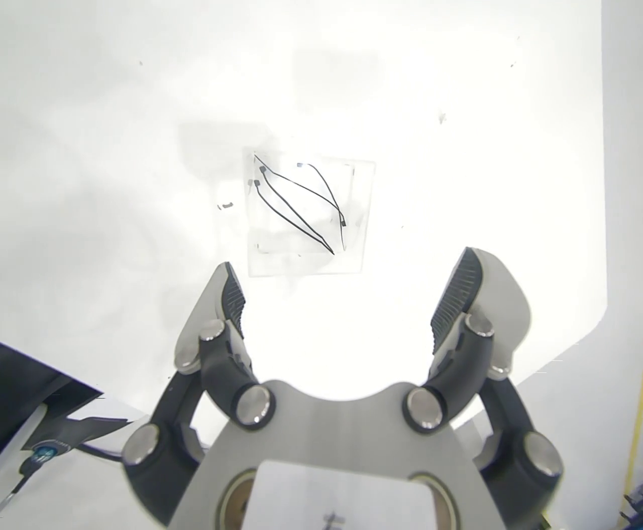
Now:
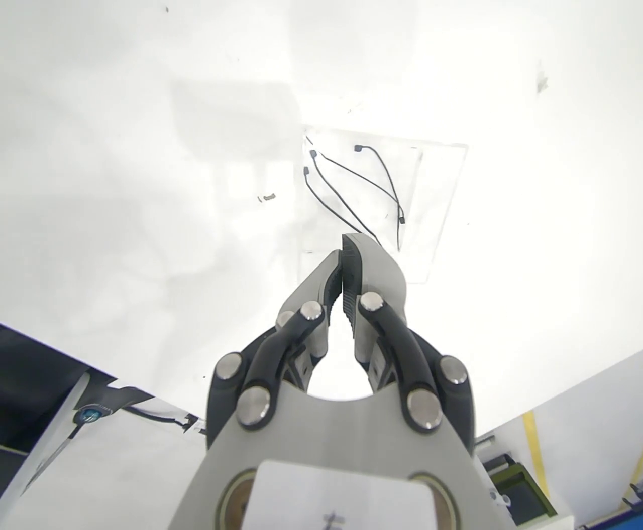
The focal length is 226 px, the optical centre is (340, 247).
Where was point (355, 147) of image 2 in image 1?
[298, 164]
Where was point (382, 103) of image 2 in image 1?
[316, 131]
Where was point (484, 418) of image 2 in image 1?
hidden
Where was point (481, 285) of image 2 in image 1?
[422, 280]
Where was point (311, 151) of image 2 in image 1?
[261, 167]
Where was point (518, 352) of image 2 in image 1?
hidden
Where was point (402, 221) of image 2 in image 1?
[343, 224]
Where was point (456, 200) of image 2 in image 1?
[388, 206]
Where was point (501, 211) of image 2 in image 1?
[427, 216]
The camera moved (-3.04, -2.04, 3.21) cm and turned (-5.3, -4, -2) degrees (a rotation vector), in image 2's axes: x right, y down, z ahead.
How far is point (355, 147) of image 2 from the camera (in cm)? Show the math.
Same point in image 1: (298, 164)
Lens distortion: small
With the camera's turn undone = (298, 164) rotated by (5.3, 4, 2) degrees = (316, 139)
Parallax in x = 316 − 355 = -39 px
Pixels from centre = 316 − 340 = -24 px
Depth = (focal length × move right − pixels from centre × move ahead) / parallax = (226 × (-3.04) − (-24) × 3.21) / (-39) = (-687.04 − (-77.04)) / (-39) = -610 / (-39) = 15.6 cm
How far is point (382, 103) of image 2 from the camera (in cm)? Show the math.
Same point in image 1: (316, 131)
Lens distortion: small
With the camera's turn undone = (316, 131) rotated by (5.3, 4, 2) degrees = (336, 103)
Parallax in x = 336 − 382 = -46 px
Pixels from centre = 336 − 340 = -4 px
Depth = (focal length × move right − pixels from centre × move ahead) / parallax = (226 × (-3.04) − (-4) × 3.21) / (-46) = (-687.04 − (-12.84)) / (-46) = -674.2 / (-46) = 14.7 cm
